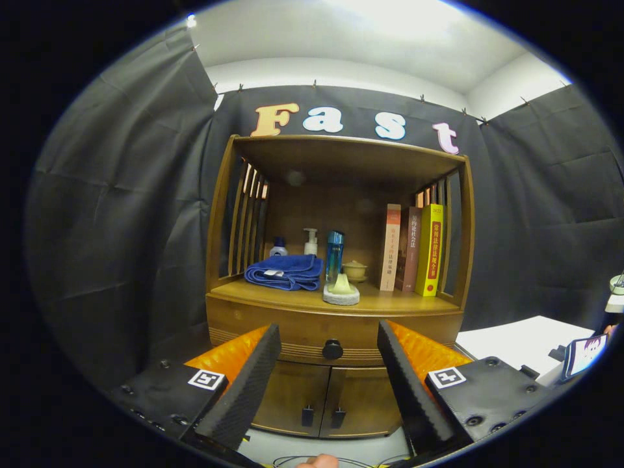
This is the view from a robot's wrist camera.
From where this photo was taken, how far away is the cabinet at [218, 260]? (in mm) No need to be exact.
435 mm
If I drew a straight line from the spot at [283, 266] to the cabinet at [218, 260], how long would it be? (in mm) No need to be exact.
176 mm
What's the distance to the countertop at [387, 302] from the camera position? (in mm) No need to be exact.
434 mm
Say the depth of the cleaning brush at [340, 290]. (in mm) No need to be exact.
409 mm
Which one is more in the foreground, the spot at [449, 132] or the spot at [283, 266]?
the spot at [283, 266]
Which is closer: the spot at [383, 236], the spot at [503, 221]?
the spot at [383, 236]
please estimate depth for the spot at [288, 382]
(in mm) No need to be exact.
353 mm
